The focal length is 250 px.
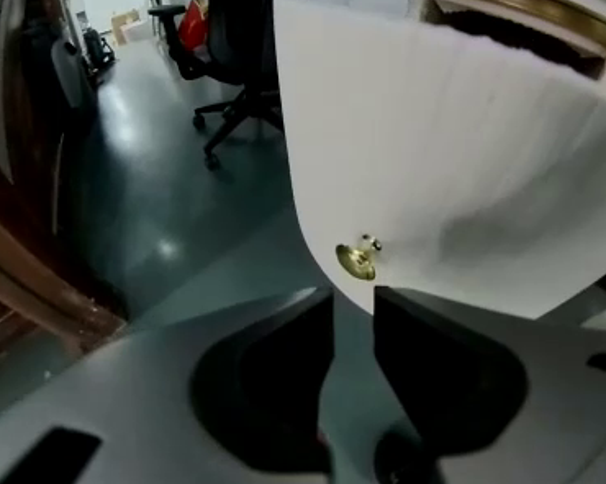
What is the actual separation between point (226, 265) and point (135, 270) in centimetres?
31.3

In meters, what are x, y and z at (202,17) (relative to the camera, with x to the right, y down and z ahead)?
(-0.366, -0.681, 0.568)

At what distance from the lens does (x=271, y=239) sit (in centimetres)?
82.6

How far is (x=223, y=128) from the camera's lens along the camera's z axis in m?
0.967

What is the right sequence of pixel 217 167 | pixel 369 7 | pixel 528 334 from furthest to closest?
1. pixel 217 167
2. pixel 369 7
3. pixel 528 334

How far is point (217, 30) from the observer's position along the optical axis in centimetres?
57.4

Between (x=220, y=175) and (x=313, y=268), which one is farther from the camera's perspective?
(x=220, y=175)

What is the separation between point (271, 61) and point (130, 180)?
807 mm

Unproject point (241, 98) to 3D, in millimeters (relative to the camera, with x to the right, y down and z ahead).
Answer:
(-301, -623, 987)

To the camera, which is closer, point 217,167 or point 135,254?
point 135,254

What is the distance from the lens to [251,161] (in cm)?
104.1

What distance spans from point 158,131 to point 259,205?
2.777 ft

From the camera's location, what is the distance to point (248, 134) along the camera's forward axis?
1.150m

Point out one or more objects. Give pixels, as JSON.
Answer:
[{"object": "brass knob", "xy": [357, 260]}]

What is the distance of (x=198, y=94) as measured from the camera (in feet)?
4.755

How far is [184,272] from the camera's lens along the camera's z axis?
77.6 cm

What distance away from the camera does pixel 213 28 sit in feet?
1.873

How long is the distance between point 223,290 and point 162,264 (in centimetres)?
23.2
